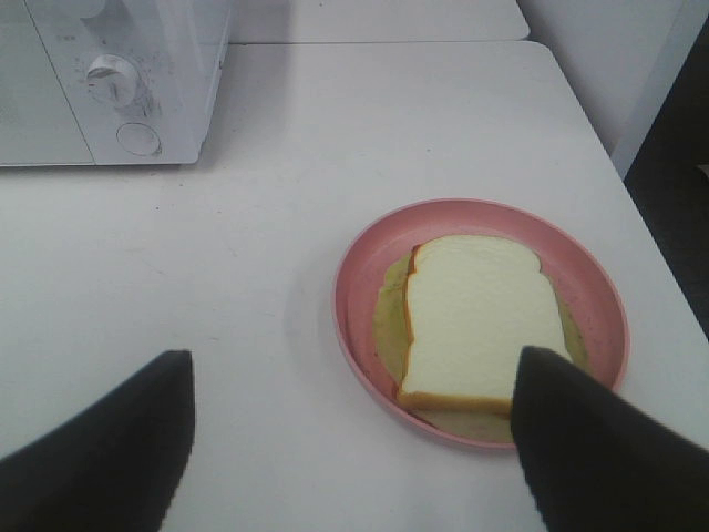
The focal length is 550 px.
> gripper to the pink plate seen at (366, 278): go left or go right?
Right.
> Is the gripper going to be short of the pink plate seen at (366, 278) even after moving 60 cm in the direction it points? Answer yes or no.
No.
